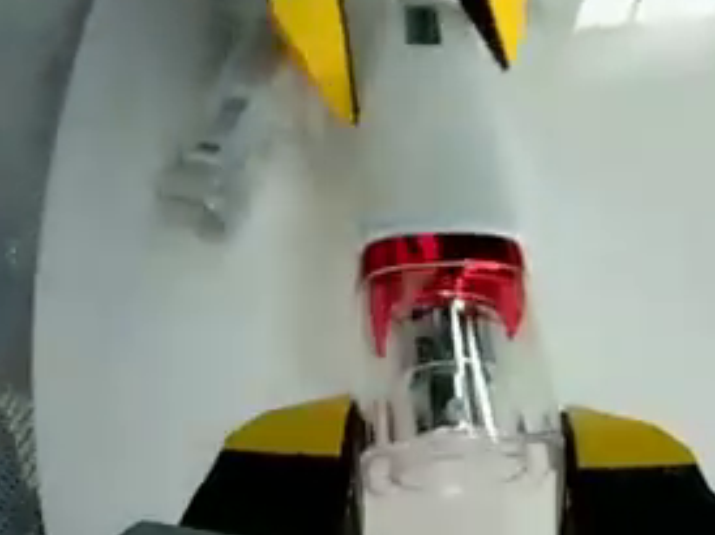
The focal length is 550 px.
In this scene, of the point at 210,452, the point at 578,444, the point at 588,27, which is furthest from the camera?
the point at 588,27

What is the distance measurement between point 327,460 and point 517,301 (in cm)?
4.9

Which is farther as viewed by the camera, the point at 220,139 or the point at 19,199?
the point at 19,199

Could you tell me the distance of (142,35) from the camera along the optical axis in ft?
0.780

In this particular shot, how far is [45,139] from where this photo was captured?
0.709 feet

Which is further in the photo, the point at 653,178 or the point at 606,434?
the point at 653,178

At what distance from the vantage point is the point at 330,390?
0.525 ft

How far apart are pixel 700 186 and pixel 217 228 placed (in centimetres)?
18.5

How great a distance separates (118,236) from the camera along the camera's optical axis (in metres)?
0.185

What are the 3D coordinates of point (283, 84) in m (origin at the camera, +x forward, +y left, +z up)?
(0.182, 0.027, 0.061)

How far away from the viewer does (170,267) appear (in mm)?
180

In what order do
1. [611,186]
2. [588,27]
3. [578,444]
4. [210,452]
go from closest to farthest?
[578,444] < [210,452] < [611,186] < [588,27]

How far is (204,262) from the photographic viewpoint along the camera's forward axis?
7.11 inches

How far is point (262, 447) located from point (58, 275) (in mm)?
125

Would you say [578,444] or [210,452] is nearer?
[578,444]

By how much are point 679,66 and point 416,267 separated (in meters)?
0.205

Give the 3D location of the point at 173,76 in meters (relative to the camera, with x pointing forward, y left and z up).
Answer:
(0.223, 0.083, 0.078)

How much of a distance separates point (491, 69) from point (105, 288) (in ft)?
0.581

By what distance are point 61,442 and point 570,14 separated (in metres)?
0.266

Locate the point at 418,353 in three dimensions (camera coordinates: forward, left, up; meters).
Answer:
(0.103, -0.011, -0.016)

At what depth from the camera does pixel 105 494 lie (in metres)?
0.144

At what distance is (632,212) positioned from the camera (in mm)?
185

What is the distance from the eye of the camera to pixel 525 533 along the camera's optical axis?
0.454 feet
